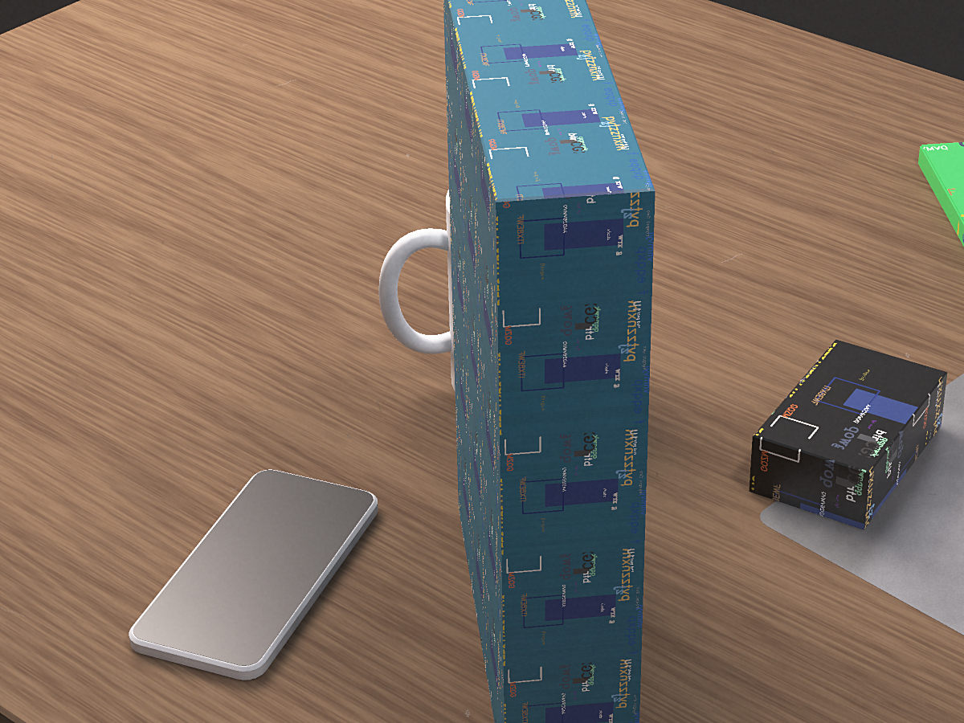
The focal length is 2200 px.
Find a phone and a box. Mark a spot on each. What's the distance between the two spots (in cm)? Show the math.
Phone: at (255, 574), depth ≈ 103.7 cm
Box: at (847, 433), depth ≈ 107.7 cm
Difference in the image plane ≈ 29.4 cm
Depth difference = 107.7 − 103.7 = 4.0 cm
Straight-line distance = √(difference in the image plane² + depth difference²) = √(29.4² + 4.0²) = 29.7 cm
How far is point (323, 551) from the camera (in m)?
1.051
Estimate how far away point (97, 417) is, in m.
1.162
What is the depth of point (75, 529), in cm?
108.2
